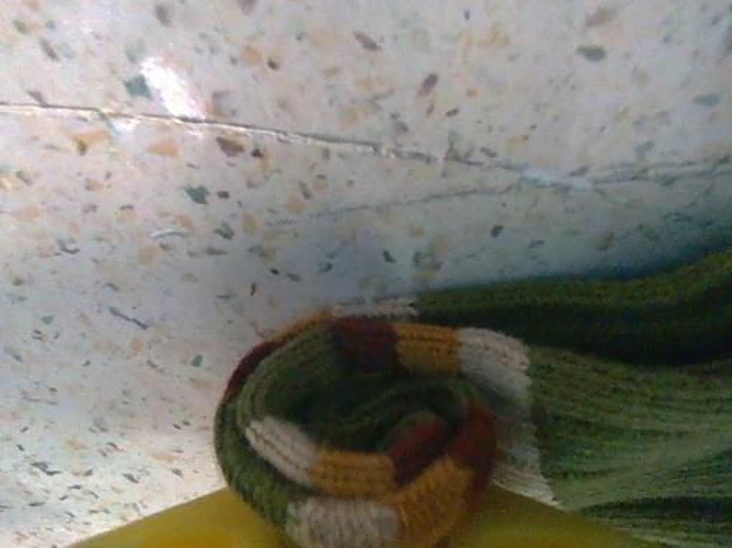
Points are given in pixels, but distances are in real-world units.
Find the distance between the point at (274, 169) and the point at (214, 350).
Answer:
About 3.5 cm
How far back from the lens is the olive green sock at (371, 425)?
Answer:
About 8.2 cm
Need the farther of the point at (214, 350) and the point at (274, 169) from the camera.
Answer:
The point at (214, 350)
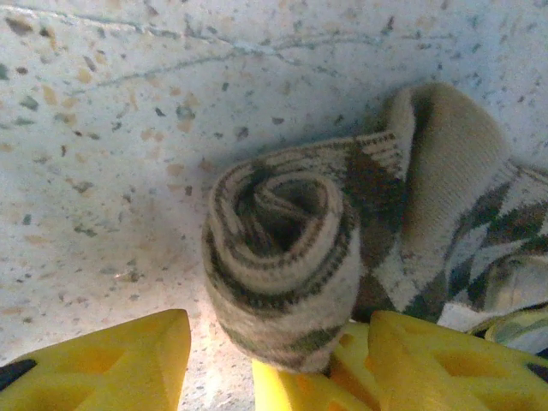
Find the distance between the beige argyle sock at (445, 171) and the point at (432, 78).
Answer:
About 2.6 cm
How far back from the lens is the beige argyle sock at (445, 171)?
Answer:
About 8.7 cm
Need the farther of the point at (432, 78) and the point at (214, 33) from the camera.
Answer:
The point at (432, 78)
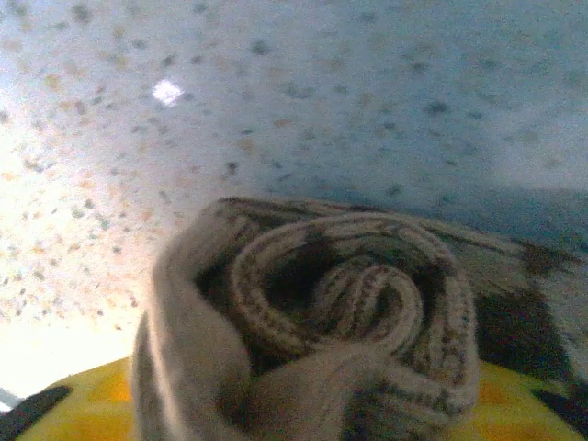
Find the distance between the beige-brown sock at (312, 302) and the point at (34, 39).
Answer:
About 7.9 cm
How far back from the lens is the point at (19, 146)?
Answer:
About 9.0 cm
